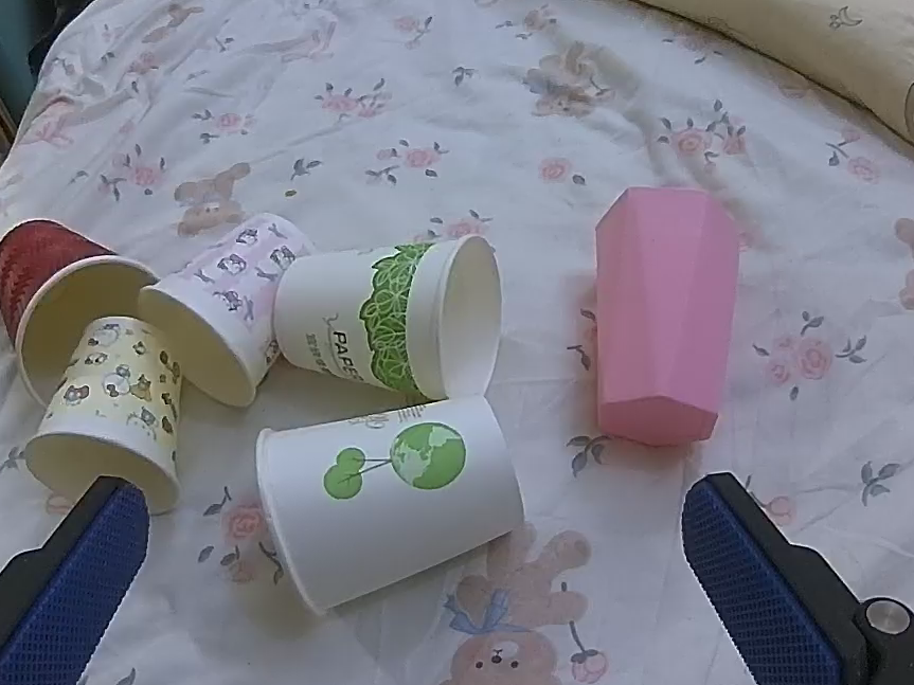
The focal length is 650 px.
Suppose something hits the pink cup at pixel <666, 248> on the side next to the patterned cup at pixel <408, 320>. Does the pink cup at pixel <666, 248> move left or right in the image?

Right.

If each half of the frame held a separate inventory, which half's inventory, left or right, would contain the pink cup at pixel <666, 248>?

Right.

